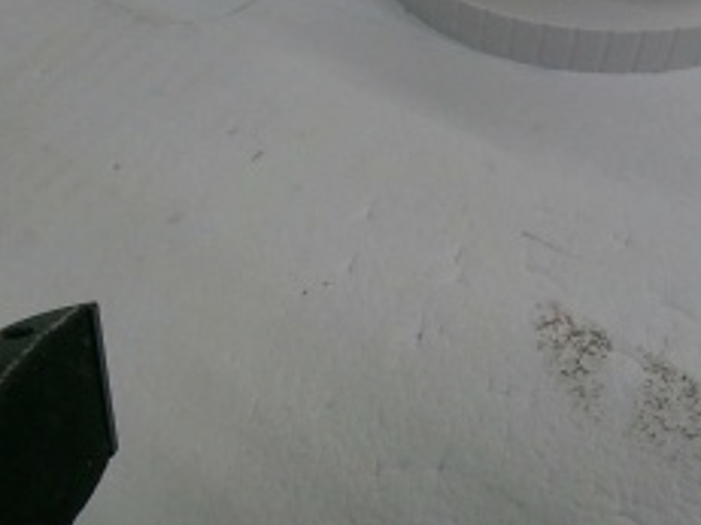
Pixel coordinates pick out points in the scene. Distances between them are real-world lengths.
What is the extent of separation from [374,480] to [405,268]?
2.26 inches

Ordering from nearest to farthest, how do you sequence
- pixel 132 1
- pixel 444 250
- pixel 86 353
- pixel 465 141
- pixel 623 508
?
pixel 86 353, pixel 623 508, pixel 444 250, pixel 465 141, pixel 132 1

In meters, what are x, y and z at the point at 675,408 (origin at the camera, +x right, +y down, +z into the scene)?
(0.072, 0.032, 0.144)

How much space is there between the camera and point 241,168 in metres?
0.201

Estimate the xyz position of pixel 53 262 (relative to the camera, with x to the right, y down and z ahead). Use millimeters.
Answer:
(-83, 0, 183)

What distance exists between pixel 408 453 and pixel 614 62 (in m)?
0.146

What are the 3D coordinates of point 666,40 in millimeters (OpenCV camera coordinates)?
(98, -69, 209)

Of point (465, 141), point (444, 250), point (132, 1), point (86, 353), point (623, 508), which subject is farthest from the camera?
point (132, 1)

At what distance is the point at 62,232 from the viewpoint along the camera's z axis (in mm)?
190

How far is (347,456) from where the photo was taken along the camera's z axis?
0.467 ft

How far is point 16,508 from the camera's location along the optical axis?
0.072m

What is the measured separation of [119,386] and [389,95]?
0.124 m

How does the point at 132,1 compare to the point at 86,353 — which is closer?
the point at 86,353

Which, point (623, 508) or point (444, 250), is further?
point (444, 250)

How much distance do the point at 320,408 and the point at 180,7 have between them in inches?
7.10

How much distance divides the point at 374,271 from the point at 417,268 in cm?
1.1

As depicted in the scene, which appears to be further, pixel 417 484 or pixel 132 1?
pixel 132 1

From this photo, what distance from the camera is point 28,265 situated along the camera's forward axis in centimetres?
18.3

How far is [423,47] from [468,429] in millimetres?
141

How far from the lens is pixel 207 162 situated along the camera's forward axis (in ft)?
0.668

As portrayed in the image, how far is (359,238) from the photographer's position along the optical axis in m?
0.181

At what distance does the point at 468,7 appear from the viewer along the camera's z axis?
22.3 cm

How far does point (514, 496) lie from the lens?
13.4cm
